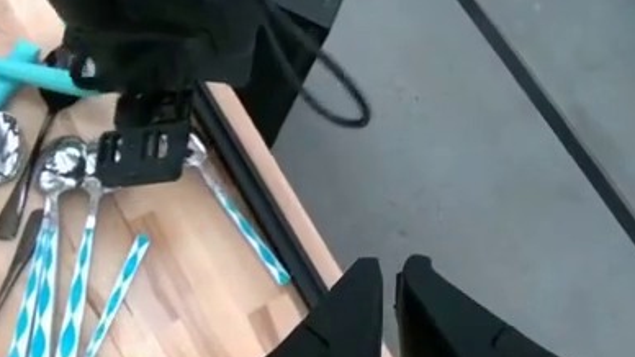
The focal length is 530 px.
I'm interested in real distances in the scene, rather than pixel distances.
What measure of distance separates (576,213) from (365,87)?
0.790 metres

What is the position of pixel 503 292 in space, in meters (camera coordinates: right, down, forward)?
(0.532, 0.325, 1.487)

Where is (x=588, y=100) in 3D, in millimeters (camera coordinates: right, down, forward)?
(976, -279, 1869)

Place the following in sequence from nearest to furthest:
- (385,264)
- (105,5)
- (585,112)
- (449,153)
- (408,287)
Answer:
1. (408,287)
2. (105,5)
3. (385,264)
4. (449,153)
5. (585,112)

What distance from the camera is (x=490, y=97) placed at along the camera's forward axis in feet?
5.697

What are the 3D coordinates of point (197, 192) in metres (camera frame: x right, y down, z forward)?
(-0.104, 0.012, 0.469)

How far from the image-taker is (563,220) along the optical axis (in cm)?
164.1

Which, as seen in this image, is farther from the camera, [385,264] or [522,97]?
[522,97]

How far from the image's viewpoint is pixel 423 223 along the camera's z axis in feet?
4.917

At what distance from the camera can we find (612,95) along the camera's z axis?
191.8 centimetres

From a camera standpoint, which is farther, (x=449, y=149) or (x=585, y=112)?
(x=585, y=112)

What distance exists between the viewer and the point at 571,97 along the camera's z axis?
185.1cm

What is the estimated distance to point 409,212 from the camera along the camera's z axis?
150.0cm

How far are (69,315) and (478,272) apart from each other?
1.276 m

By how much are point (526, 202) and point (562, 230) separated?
0.477ft

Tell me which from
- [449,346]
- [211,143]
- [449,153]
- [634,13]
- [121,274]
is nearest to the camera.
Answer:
[449,346]

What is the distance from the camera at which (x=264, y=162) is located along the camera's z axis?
49.0 cm

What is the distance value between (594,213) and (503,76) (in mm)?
546

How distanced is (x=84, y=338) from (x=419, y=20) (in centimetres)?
160.1

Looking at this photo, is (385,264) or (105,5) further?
(385,264)

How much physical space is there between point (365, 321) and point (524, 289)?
1.585 metres

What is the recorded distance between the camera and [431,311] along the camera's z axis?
7.7 centimetres

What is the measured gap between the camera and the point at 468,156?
5.335 feet
